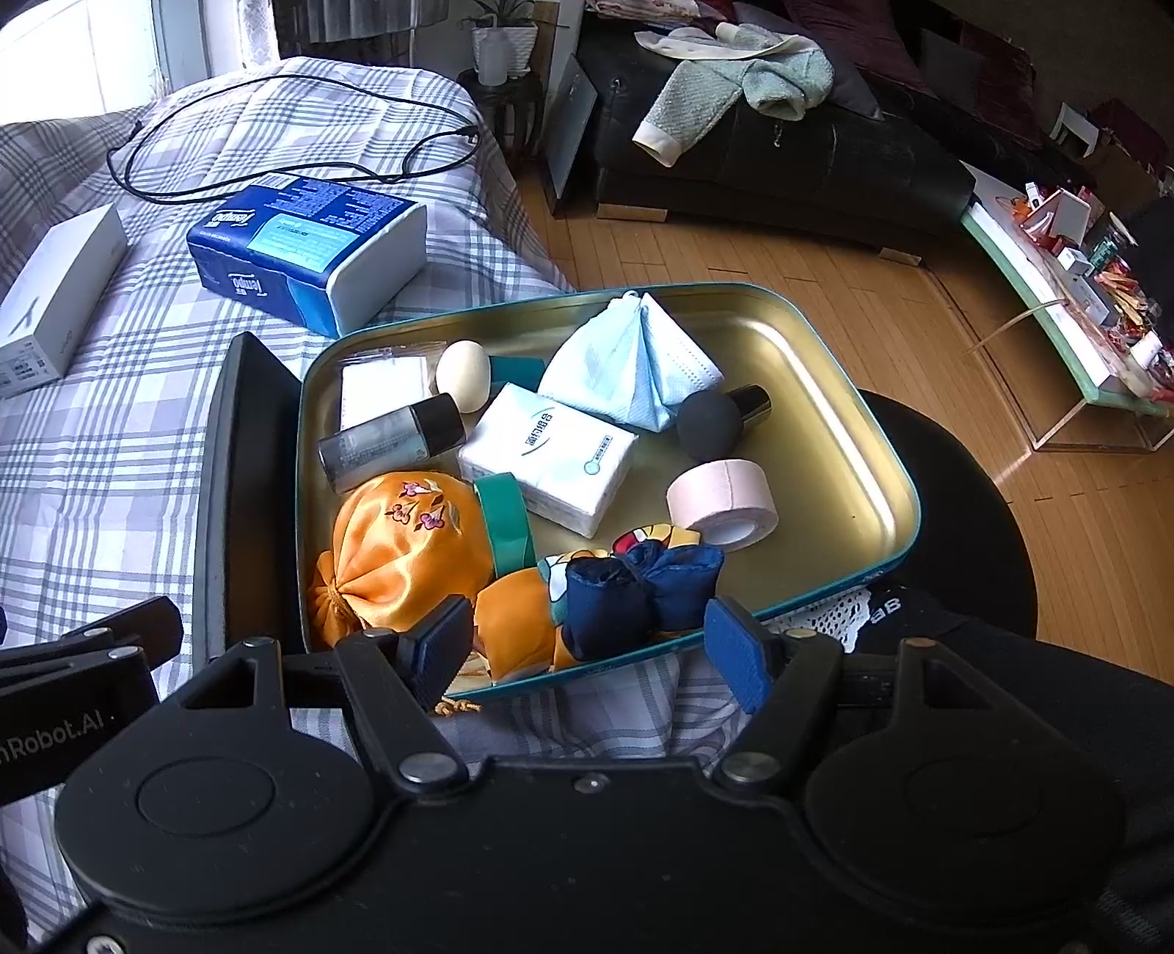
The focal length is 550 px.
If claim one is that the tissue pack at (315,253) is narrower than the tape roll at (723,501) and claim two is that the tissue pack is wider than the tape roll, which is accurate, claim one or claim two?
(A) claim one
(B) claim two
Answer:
B
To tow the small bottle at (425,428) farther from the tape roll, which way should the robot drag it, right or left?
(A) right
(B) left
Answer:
B
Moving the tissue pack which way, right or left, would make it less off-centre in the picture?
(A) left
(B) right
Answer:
B
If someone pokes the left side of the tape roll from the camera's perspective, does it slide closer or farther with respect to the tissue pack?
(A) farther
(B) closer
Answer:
A
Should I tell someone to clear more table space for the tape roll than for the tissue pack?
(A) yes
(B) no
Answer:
B
